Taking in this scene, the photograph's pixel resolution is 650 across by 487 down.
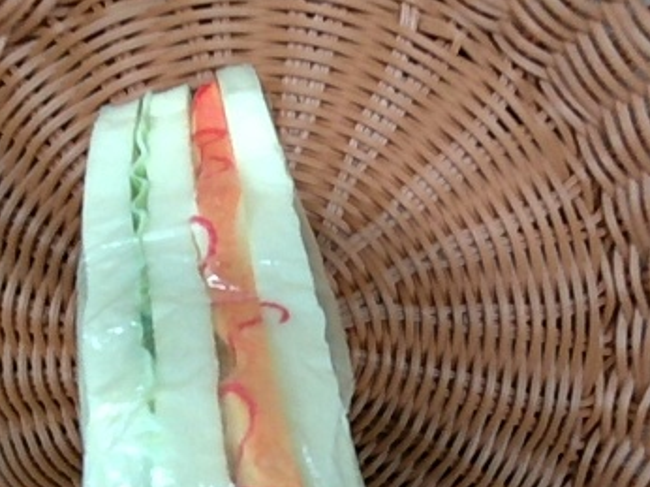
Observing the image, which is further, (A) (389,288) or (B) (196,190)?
(A) (389,288)

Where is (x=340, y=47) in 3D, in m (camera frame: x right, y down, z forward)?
(0.005, -0.058, 0.218)

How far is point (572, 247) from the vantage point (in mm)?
224

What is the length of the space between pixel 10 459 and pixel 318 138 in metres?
0.142

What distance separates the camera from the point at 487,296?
0.224 meters

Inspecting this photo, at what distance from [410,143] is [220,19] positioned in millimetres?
67

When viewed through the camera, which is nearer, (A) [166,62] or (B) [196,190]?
(B) [196,190]

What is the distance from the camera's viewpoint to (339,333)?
0.170 m

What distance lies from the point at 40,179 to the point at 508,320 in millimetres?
148

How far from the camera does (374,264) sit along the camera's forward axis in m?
0.224

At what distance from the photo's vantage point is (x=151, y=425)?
133mm

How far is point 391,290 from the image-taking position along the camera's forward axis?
0.225 metres

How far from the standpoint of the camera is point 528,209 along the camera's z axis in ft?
0.725

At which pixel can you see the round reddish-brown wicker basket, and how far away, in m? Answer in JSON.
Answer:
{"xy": [613, 192], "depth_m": 0.217}

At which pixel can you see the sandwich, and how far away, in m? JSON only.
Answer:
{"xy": [222, 418], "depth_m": 0.132}

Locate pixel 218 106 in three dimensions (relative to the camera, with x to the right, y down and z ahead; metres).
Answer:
(-0.028, -0.036, 0.194)

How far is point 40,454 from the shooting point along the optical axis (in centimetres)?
22.9

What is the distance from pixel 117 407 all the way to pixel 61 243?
0.097 m

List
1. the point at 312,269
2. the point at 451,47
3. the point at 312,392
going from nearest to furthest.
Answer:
the point at 312,392
the point at 312,269
the point at 451,47
